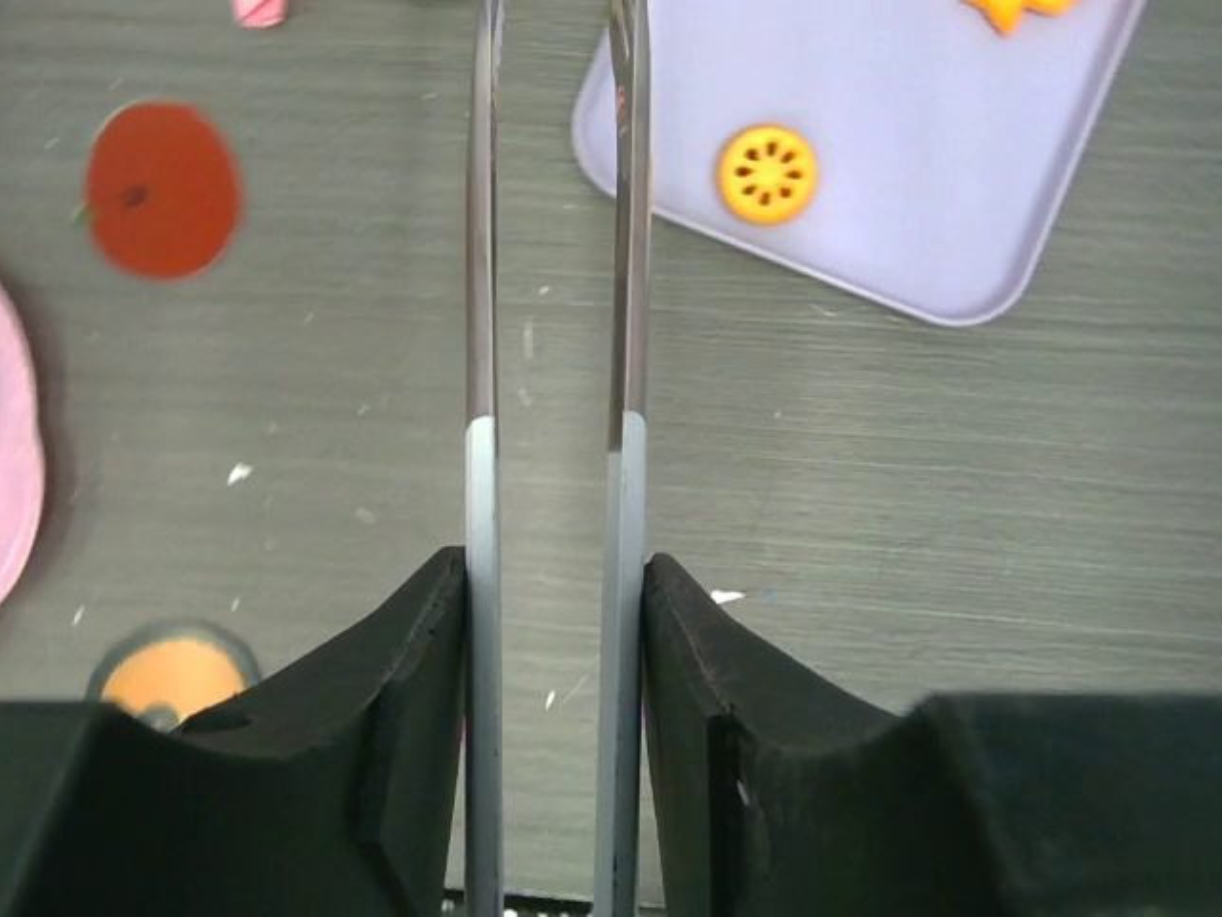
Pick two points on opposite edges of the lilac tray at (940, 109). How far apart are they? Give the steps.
Physical span ~ 19.2 cm
Edge pixels: (655, 163), (1075, 163)
Apparent span = 1075 - 655 = 420 px
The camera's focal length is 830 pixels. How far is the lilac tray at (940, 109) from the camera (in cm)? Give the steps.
Distance from the camera = focal length * physical span / apparent span = 830 * 19.2 / 420 = 37.9 cm
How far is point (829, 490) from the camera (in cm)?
39.1
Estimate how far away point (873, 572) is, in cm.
39.1
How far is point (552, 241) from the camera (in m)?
0.392
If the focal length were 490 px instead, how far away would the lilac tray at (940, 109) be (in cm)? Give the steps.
Distance from the camera = focal length * physical span / apparent span = 490 * 19.2 / 420 = 22.4 cm
